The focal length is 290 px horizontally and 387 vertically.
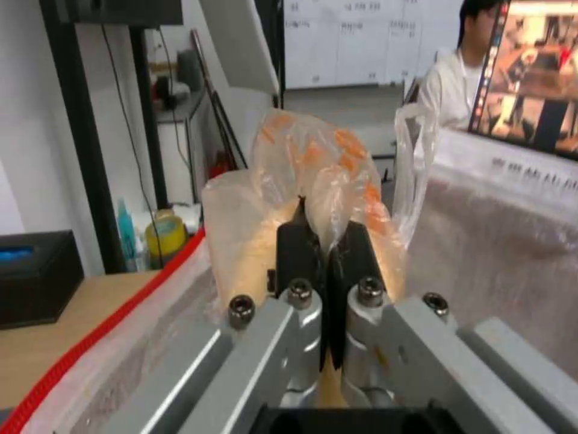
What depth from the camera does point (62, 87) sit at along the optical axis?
66.9 centimetres

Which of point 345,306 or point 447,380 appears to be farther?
point 345,306

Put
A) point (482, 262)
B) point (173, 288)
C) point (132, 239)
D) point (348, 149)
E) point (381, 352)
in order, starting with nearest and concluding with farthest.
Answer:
point (381, 352) < point (348, 149) < point (173, 288) < point (482, 262) < point (132, 239)

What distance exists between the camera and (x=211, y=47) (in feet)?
8.384

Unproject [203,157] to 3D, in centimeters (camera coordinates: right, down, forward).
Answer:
(-66.4, -32.6, 222.0)

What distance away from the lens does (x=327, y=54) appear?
2.587 meters

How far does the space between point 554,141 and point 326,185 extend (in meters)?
1.259

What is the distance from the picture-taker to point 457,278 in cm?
27.6

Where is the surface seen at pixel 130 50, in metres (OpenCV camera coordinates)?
(-0.606, -0.466, 1.098)

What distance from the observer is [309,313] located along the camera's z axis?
90 mm

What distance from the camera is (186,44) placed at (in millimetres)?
2457

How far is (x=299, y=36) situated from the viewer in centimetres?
250.4

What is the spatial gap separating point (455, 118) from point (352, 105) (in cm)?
124.0

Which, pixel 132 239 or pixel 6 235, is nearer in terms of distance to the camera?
pixel 6 235

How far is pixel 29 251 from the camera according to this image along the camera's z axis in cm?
58.6

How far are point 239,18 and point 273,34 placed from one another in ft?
0.716

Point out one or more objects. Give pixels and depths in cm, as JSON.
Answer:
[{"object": "pale bun", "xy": [256, 257], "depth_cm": 13.1}, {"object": "red-and-white takeout bag", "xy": [470, 242], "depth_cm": 26.5}]
